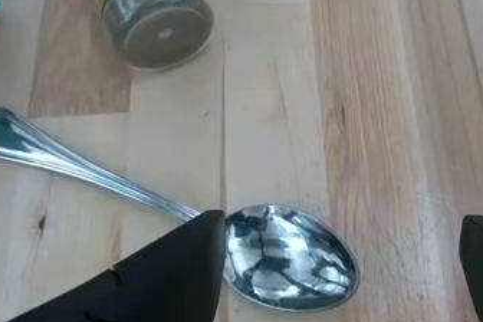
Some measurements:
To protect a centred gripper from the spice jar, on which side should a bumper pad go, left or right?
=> left
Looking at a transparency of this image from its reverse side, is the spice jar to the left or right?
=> right
